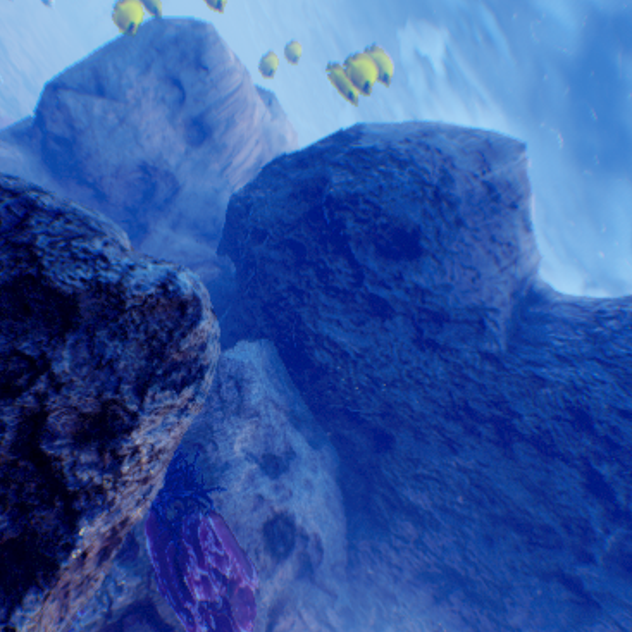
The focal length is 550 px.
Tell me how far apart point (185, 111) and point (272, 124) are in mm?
2084

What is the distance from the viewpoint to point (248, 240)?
8.12m

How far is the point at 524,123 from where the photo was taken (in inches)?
692

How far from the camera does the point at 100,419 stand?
2.46 m

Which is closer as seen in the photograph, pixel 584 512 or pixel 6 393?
pixel 6 393

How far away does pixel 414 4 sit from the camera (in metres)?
20.3

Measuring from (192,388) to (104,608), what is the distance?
2.87 metres

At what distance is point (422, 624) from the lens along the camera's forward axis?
20.2 feet

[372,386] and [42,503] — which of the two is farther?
[372,386]

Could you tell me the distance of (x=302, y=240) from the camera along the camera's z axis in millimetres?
7386

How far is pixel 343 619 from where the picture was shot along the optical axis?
6.22 m

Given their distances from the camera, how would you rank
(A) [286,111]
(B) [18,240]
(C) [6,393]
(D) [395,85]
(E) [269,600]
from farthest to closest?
(A) [286,111] → (D) [395,85] → (E) [269,600] → (B) [18,240] → (C) [6,393]

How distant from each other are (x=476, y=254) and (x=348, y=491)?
3.23 metres

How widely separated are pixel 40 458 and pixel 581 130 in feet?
51.1

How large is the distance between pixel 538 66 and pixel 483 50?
265 centimetres

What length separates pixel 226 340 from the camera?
8128 mm

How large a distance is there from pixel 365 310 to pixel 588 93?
33.3 ft

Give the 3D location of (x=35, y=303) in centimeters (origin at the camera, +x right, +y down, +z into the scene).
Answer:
(-125, -5, 233)

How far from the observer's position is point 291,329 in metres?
7.06

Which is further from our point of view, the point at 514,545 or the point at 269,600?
the point at 514,545

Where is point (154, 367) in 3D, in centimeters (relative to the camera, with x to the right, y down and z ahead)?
(-80, 26, 261)

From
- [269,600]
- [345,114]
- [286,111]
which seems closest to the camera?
[269,600]

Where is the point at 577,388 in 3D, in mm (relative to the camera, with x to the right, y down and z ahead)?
(2659, 813, 6178)
